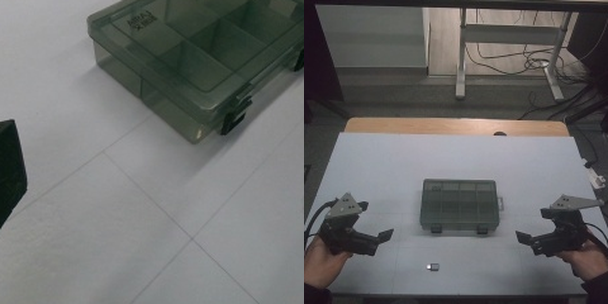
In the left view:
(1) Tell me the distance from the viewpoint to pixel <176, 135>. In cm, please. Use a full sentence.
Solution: In this image, the depth of pixel <176, 135> is roughly 24.1 cm.
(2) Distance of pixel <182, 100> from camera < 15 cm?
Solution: no
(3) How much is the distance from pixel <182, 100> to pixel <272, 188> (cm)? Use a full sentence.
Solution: As the crow flies, pixel <182, 100> to pixel <272, 188> is 9.5 cm.
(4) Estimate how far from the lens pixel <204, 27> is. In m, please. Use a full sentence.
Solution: Relative to the camera, pixel <204, 27> sits at a depth of 0.254 m.
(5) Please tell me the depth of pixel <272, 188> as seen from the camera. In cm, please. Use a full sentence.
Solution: Measured from the camera, pixel <272, 188> is 22.2 cm away.
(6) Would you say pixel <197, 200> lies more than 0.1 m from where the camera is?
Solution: yes
